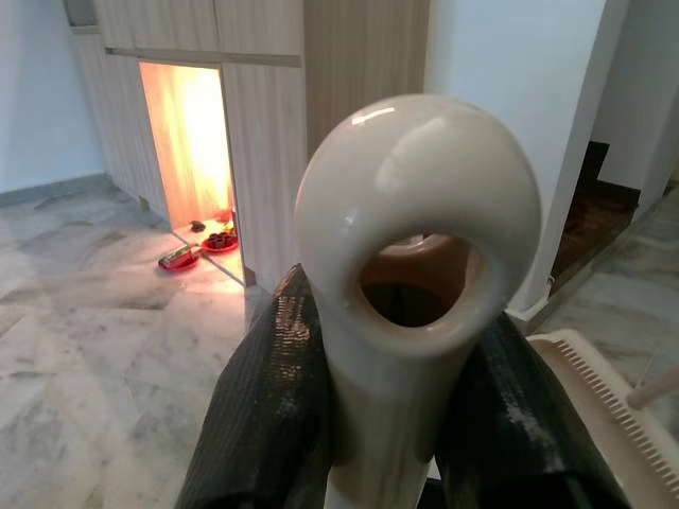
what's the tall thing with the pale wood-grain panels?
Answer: it's a built-in cabinet with a lit opening near the floor.
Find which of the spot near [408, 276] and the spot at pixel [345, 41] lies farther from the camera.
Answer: spot at pixel [345, 41]
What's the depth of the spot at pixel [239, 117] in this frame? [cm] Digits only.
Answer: 121.9
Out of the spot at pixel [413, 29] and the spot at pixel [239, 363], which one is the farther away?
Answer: spot at pixel [413, 29]
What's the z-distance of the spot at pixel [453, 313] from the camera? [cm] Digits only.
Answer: 6.0
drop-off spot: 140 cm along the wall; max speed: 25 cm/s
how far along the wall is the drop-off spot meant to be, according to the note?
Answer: 140 cm
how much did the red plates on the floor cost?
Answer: i can't tell what they cost from a photo.
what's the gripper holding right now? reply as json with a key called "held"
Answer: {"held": "a glossy off-white rod with a rounded end and a hole through it"}
